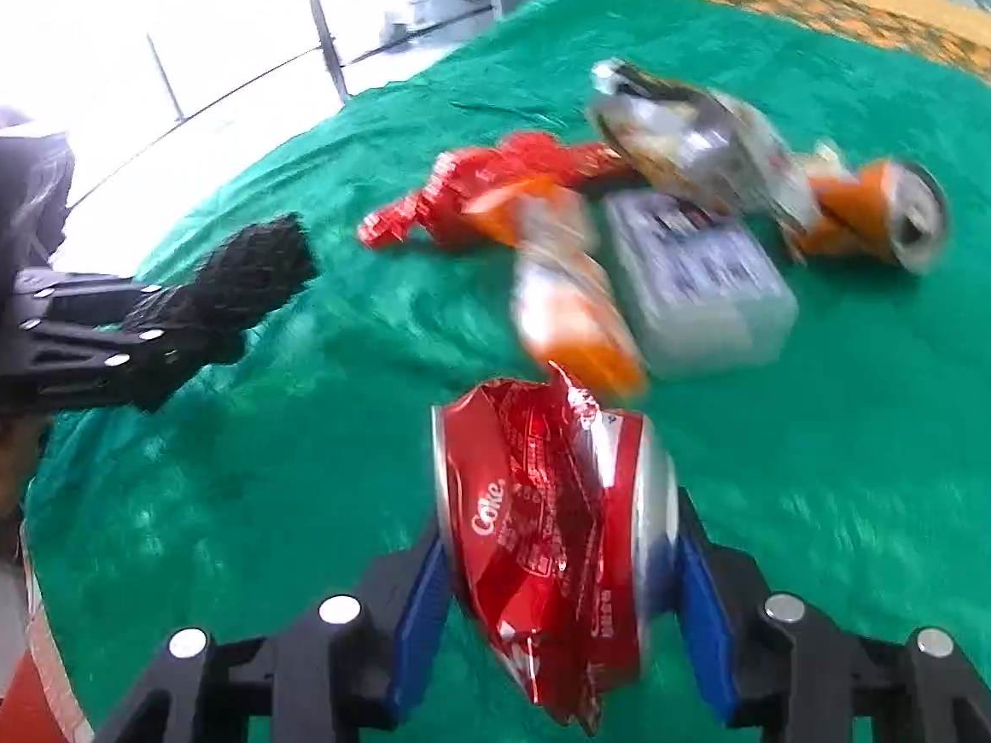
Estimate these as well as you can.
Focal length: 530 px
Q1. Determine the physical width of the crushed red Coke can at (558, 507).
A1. Around 4.4 centimetres across.

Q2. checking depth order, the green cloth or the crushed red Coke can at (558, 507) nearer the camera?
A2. Looks like the crushed red Coke can.

